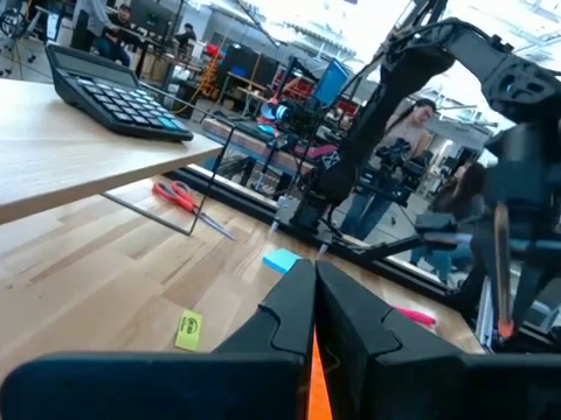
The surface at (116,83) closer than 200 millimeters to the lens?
No.

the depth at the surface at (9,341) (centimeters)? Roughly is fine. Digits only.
28

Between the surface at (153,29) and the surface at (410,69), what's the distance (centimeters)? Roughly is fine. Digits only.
380

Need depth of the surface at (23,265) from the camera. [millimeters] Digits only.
361

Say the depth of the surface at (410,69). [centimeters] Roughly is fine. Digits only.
60

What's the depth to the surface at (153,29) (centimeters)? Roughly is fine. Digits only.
375

